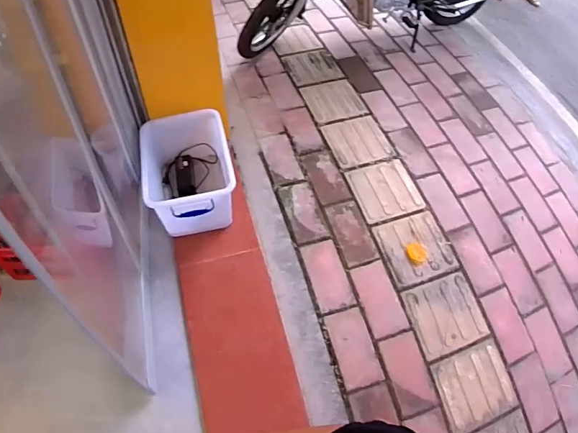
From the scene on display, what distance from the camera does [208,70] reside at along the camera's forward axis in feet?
5.407

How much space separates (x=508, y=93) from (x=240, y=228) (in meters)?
1.769

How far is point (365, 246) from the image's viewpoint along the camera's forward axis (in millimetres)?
1705

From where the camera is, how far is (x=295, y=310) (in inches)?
61.69

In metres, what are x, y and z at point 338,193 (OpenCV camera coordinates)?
(0.210, -0.093, 1.876)

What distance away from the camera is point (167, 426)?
1.286 m

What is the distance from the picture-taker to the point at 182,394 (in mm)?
1373

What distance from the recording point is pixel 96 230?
4.101 ft

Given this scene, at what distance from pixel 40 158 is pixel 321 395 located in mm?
1121

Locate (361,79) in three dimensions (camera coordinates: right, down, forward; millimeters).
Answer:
(413, -724, 2309)

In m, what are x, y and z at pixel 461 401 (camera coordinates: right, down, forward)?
(0.632, 0.646, 1.377)

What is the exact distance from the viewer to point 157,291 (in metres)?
1.514

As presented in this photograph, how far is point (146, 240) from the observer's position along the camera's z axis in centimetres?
162.5

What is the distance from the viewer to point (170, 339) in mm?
1448

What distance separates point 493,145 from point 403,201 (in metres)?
0.641

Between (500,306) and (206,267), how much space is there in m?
1.165

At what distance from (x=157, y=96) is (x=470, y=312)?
151.4 centimetres
